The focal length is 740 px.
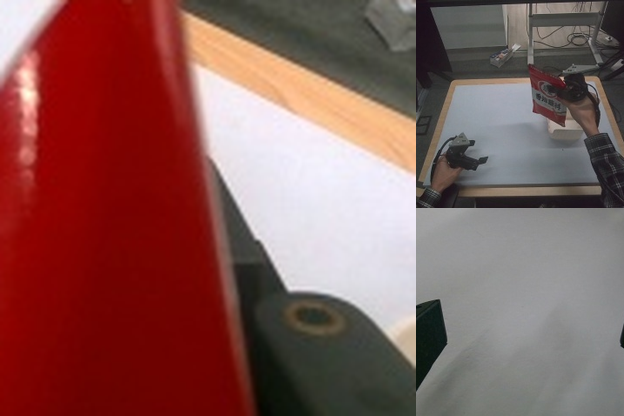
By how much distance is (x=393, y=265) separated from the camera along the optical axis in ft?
1.30

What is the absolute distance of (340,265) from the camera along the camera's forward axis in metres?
0.39

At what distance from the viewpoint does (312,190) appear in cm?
42.2

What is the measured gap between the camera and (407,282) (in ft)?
1.28

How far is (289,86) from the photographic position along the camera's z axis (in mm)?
490

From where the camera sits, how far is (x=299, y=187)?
422mm

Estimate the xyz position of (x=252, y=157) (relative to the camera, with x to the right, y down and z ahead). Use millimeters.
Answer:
(23, -30, 433)

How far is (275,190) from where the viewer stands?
41.9cm

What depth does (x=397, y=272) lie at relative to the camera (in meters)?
0.39

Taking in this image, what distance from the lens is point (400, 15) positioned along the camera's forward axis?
143.9cm
